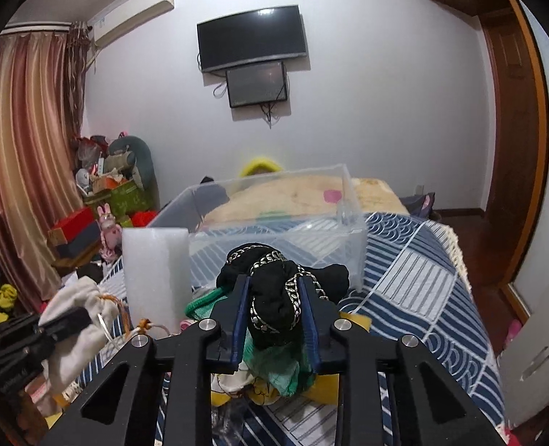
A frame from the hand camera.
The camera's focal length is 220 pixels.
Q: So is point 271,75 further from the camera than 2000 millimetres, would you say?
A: no
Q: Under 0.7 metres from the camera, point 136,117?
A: no
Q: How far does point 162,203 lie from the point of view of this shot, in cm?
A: In this image, the depth of point 162,203 is roughly 178.3 centimetres.
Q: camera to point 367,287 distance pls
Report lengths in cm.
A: Point 367,287 has a depth from the camera of 20.3 centimetres.
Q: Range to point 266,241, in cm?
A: The depth of point 266,241 is 18.8 centimetres.
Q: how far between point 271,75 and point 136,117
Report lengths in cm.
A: Straight-line distance, point 271,75 to point 136,117: 112.9 centimetres.
